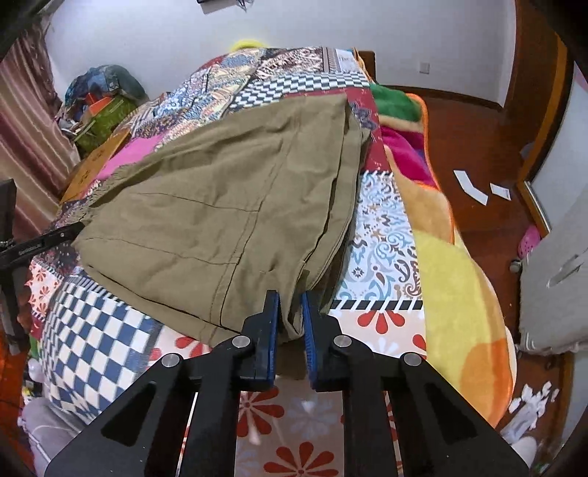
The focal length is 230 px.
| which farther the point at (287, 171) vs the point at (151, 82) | point at (151, 82) |
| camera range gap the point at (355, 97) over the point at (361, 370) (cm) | 25 |
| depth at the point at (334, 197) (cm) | 19 |
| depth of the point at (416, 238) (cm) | 17 |
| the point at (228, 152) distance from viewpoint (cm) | 24 |
